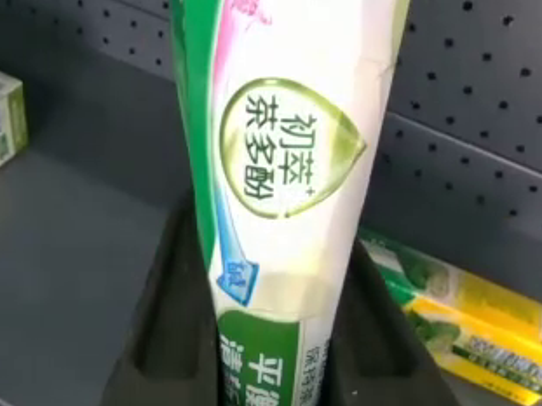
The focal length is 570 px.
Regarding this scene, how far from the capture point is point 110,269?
1.081 feet

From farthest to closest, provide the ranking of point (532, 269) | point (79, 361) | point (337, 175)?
point (532, 269) > point (79, 361) > point (337, 175)

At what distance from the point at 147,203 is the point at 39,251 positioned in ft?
0.256

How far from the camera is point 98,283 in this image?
1.052ft

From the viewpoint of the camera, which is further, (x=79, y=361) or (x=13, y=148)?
(x=13, y=148)

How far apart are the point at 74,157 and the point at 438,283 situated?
0.249 metres

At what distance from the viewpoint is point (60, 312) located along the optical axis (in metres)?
0.301

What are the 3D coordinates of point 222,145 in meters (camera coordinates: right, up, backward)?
(-0.006, 0.006, -0.063)

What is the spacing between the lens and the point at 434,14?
1.216 feet

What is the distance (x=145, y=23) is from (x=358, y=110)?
0.419 m

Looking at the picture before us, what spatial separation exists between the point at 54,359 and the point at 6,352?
25 millimetres

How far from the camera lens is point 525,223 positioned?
44.1 cm

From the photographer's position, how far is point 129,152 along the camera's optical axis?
1.320 ft

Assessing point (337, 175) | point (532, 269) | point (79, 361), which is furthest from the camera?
point (532, 269)

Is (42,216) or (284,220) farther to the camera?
(42,216)

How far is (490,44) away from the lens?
371 millimetres

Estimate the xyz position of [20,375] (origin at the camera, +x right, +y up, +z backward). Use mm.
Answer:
(-126, -87, -271)

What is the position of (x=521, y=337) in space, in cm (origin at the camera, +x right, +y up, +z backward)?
(13.0, -7.1, -30.9)

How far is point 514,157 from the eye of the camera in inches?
16.27

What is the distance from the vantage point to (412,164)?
1.454 ft

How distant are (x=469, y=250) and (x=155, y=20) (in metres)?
0.289

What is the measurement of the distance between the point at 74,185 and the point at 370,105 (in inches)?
13.36
